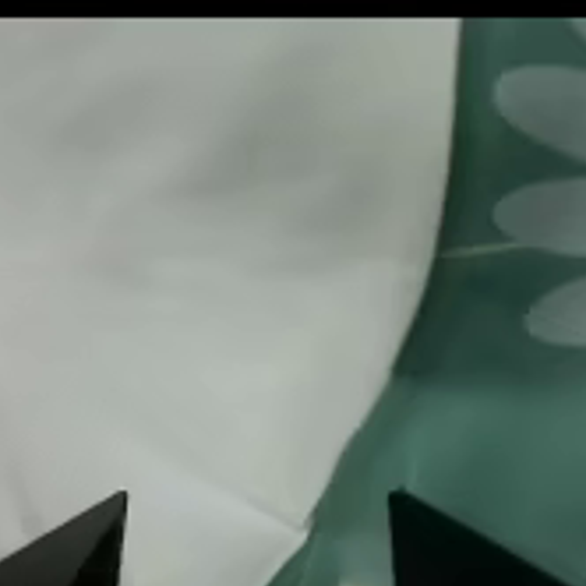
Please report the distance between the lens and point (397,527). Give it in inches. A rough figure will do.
approx. 7 inches
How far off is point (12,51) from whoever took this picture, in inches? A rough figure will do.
approx. 8 inches
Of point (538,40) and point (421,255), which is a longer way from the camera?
point (421,255)
